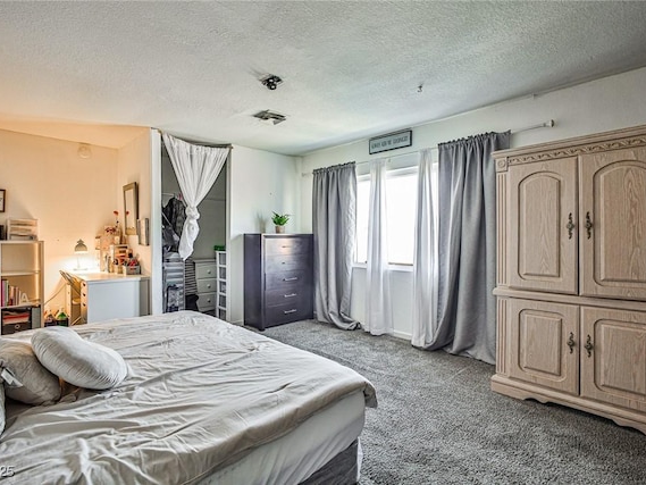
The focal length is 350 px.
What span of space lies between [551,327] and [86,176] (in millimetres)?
5410

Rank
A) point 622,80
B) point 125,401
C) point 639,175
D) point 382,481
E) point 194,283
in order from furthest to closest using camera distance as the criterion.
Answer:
point 194,283 > point 622,80 > point 639,175 > point 382,481 > point 125,401

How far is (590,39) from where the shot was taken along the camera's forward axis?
7.47ft

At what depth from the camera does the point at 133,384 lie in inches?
59.2

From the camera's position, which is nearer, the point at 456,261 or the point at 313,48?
the point at 313,48

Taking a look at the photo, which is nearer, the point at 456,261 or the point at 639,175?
the point at 639,175

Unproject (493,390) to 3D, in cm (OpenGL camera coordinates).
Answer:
(133, -116, -278)

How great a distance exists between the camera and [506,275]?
9.07ft

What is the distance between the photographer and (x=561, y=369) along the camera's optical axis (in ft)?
8.16

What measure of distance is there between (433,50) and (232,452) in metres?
2.55

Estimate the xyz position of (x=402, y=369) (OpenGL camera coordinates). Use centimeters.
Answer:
(72, -116, -322)

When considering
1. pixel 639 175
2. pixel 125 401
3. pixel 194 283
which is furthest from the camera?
pixel 194 283

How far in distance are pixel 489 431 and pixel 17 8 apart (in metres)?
3.65

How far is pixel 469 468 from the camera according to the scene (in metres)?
1.85

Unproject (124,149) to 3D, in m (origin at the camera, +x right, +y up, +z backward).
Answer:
(-2.71, 1.27, -4.68)

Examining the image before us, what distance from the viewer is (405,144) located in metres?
4.13

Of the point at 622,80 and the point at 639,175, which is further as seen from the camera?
the point at 622,80

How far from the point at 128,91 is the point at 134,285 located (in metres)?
2.09

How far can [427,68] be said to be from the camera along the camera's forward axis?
263 centimetres

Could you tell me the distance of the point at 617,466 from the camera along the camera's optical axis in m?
1.89

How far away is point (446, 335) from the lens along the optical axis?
371 cm

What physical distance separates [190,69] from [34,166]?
9.90 feet

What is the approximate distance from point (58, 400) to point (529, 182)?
3106mm
